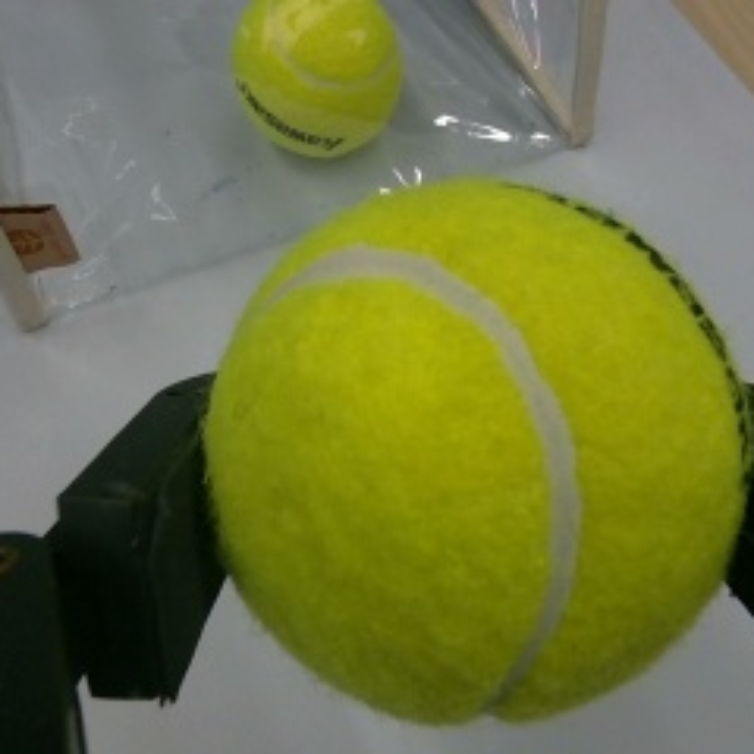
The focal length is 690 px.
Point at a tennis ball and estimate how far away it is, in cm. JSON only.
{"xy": [475, 431], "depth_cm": 6.2}
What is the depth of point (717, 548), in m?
0.070
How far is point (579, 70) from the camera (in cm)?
28.0
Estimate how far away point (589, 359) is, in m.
0.064
